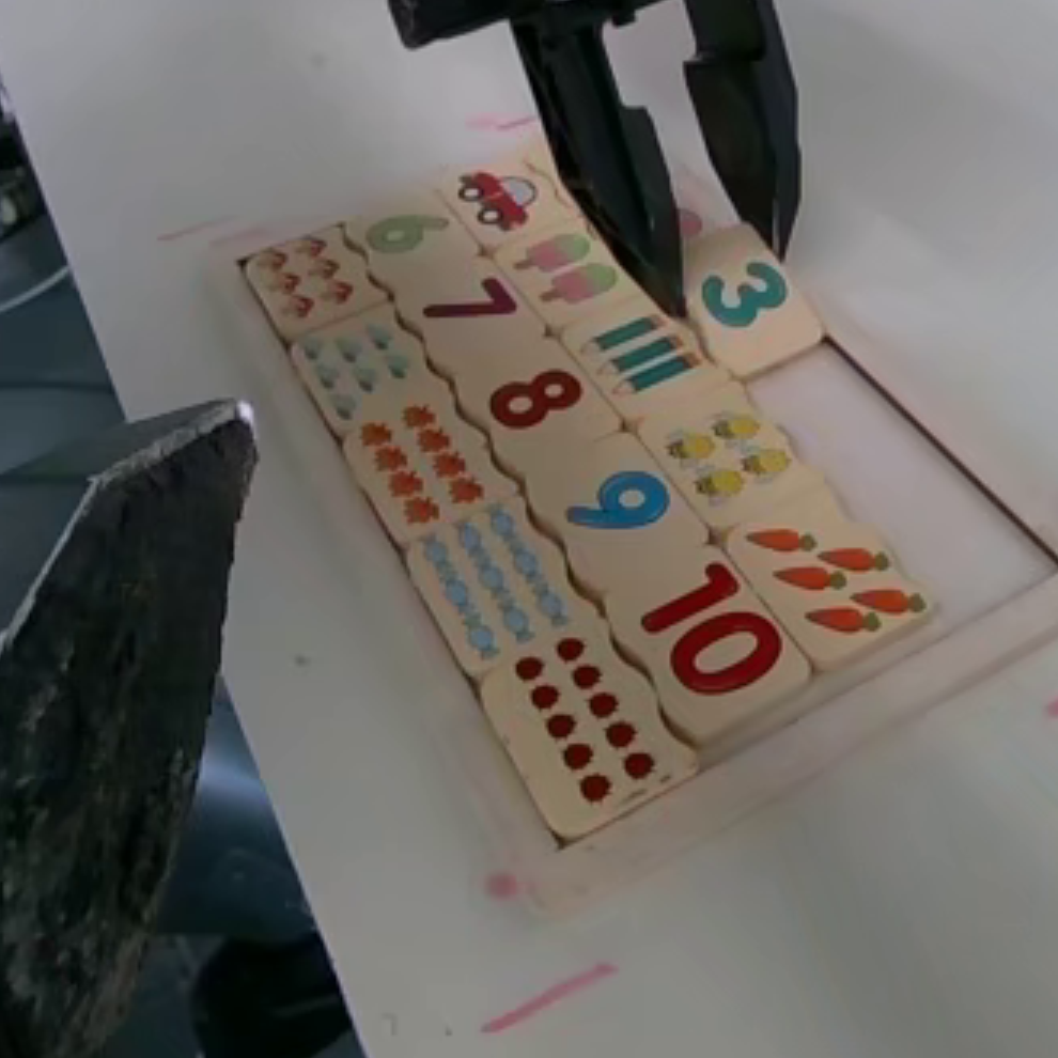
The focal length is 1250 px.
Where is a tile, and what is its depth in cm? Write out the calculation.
Location: (572, 706)
Endpoints: (540, 650), (630, 805)
Apparent size = √((630 − 540)² + (805 − 650)²) = 179 px
Physical size ≈ 3.4 cm
Depth = focal length × physical size / apparent size = 1250 × 3.4 / 179 = 23.7 cm
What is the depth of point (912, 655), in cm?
23.3
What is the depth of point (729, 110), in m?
0.311
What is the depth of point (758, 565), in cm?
24.6
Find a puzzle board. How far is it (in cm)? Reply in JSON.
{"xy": [671, 530], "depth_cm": 25.5}
